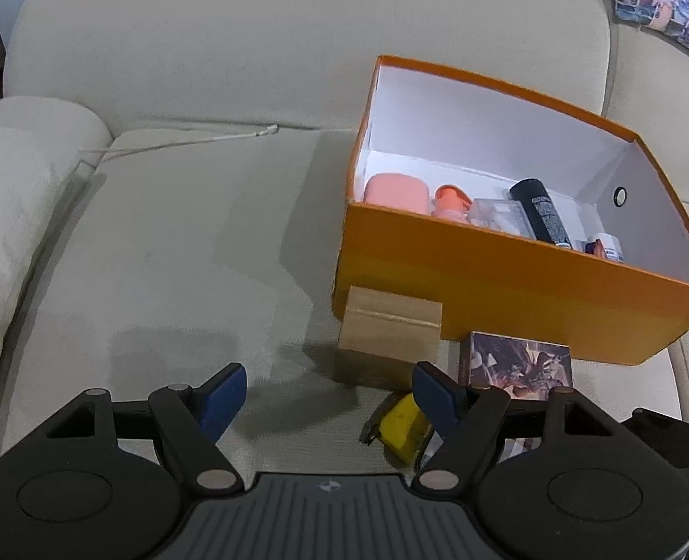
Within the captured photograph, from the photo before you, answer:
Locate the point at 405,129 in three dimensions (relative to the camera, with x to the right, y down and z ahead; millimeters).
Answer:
(64, -156, 368)

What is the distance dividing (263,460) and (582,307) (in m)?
0.238

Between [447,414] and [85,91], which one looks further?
[85,91]

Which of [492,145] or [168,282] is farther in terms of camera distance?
[492,145]

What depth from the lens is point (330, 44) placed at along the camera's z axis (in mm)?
403

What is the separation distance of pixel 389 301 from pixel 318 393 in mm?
85

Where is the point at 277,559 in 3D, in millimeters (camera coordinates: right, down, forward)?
(-9, 39, 42)

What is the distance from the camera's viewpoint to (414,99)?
13.26 inches

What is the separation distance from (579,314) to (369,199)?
176mm

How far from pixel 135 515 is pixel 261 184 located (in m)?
0.361

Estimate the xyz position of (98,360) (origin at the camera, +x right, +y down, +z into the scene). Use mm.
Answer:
(-199, 66, 257)

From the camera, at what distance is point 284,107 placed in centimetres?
45.2

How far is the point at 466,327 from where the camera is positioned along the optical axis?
26.0 cm

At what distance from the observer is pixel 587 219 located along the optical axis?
1.234ft

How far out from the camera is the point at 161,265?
31.0cm

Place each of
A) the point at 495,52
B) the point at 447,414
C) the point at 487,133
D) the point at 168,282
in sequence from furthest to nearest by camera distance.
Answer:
the point at 495,52
the point at 487,133
the point at 168,282
the point at 447,414

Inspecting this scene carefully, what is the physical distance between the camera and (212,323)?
28.3 centimetres

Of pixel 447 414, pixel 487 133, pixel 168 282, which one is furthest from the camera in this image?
pixel 487 133

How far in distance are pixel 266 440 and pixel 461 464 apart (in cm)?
20.1

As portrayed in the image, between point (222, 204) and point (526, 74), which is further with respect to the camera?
point (526, 74)

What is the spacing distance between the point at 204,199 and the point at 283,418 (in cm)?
23.2

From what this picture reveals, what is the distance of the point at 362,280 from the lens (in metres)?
0.234

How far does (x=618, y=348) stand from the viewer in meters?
0.253
